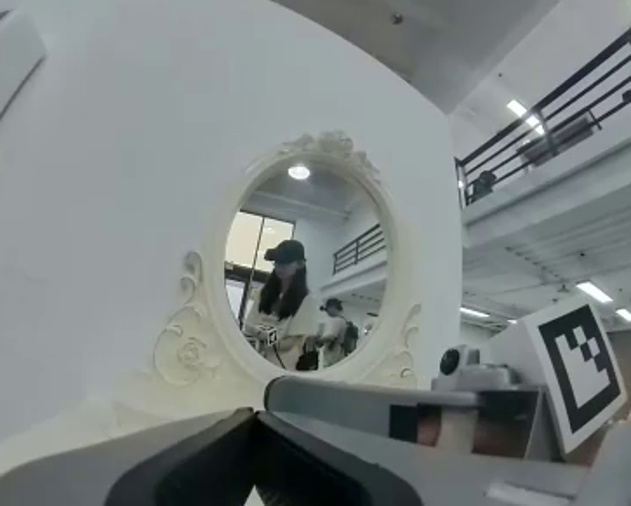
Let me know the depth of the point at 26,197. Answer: 467 mm
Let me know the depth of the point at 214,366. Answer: 508 mm
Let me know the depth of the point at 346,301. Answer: 747 mm
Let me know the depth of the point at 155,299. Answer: 535 mm
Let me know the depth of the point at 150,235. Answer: 572 mm
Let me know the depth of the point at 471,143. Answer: 4222 mm
